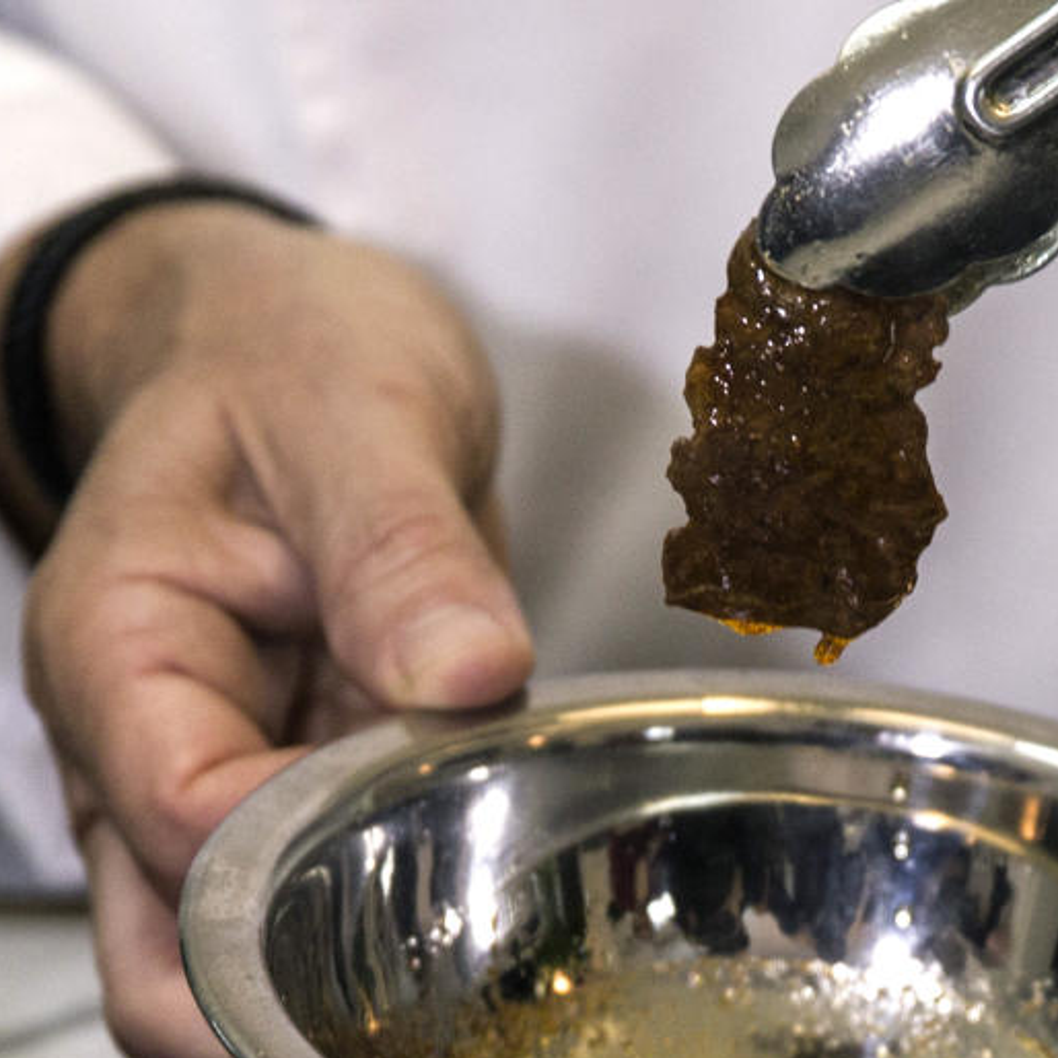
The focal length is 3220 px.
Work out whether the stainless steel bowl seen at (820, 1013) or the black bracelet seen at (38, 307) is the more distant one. black bracelet
